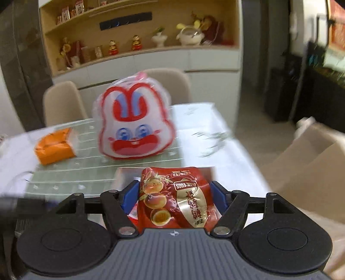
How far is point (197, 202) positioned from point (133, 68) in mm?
1267

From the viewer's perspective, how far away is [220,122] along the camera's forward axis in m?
0.520

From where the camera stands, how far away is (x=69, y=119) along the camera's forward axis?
44.54 inches

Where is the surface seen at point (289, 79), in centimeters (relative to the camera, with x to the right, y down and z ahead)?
(145.0, -81.8, 151.0)

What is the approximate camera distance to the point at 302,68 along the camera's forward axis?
4.444 feet

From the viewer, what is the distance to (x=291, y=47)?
1417 millimetres

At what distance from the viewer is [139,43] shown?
1.196 meters

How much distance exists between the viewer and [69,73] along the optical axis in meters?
1.091

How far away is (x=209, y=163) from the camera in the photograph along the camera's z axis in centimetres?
40.0

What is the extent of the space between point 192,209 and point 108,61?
132.8 cm

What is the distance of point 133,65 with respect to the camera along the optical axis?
1.131 meters

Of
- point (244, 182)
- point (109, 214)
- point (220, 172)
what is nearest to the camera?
point (109, 214)

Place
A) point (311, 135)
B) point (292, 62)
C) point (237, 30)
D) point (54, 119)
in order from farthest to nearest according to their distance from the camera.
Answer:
point (292, 62), point (54, 119), point (237, 30), point (311, 135)

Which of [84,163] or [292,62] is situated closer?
[84,163]

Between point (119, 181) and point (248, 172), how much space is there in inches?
11.60

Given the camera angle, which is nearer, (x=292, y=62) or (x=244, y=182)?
(x=244, y=182)

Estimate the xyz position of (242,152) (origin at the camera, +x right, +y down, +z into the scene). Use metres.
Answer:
(0.182, 0.021, 0.404)

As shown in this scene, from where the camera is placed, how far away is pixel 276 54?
2.078 m

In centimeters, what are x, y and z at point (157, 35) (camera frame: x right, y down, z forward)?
(-14.8, -95.0, 116.2)

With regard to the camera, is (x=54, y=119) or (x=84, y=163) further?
(x=54, y=119)

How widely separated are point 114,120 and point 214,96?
112.8cm

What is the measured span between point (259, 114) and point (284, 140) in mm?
587

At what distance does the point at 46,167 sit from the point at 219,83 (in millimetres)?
1298
